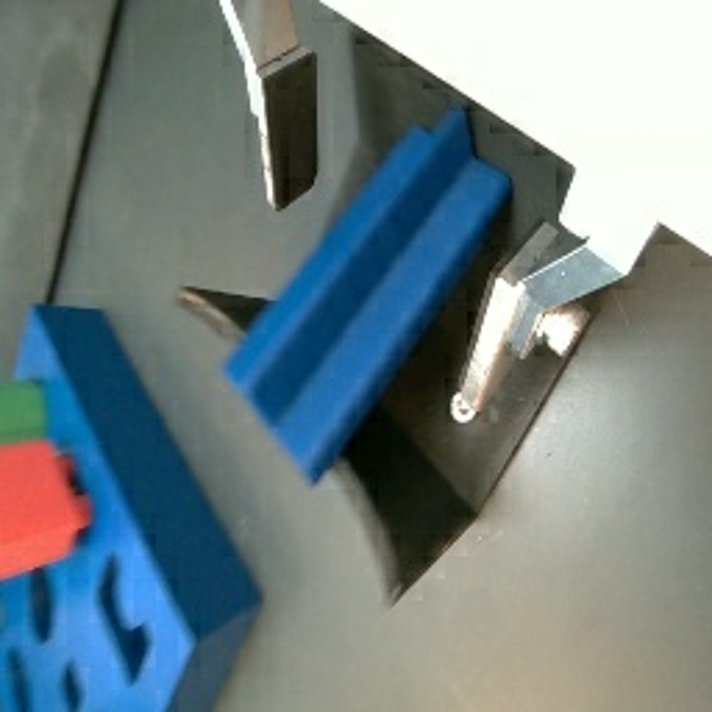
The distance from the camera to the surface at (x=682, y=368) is 145 mm.
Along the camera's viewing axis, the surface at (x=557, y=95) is 67 mm out.
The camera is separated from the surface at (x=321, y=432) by 126 mm.
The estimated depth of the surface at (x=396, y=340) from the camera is 134 mm.
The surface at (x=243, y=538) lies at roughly 262 mm from the camera.
